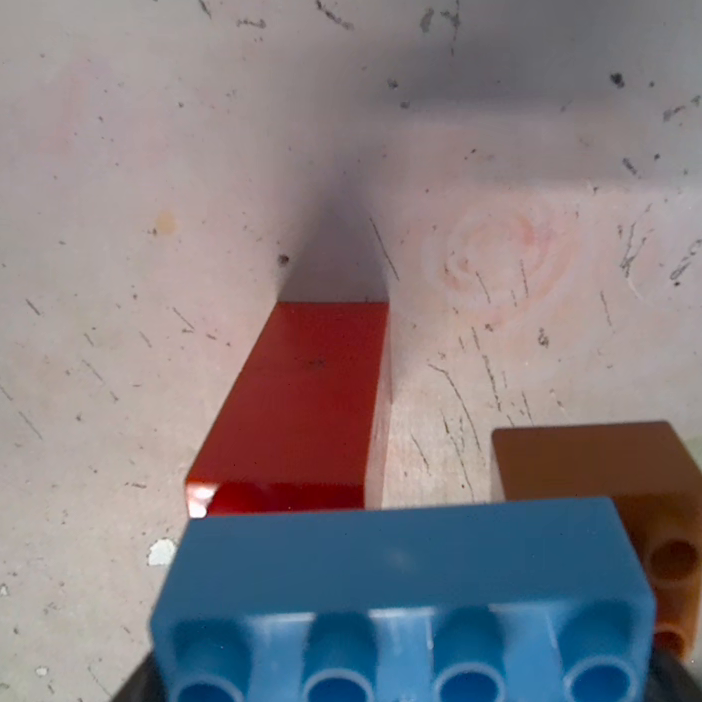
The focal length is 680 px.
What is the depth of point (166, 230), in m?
0.187
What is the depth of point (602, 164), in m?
0.174
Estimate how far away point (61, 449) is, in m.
0.213
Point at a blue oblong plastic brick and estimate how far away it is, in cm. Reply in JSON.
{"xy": [458, 626], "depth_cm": 8.0}
